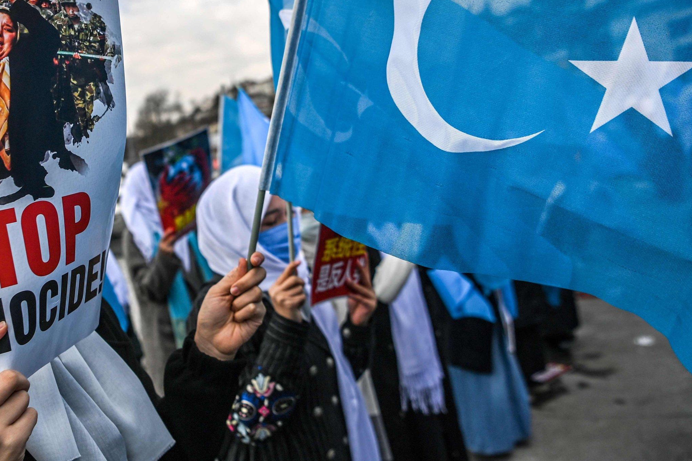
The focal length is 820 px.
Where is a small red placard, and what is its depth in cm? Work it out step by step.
Pixel: (335, 265)
Edge pixels: (319, 302), (345, 236)
Size in pixels = sqrt((345 - 319)**2 + (302 - 236)**2) = 71 px
Real size ~ 13.9 cm
Depth = focal length * real size / size in pixels = 820 * 13.9 / 71 = 160.5 cm
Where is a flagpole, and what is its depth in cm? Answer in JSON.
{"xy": [293, 29], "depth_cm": 117.4}
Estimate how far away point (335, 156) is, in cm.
117.7
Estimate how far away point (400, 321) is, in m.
2.225
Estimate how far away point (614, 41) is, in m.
1.062
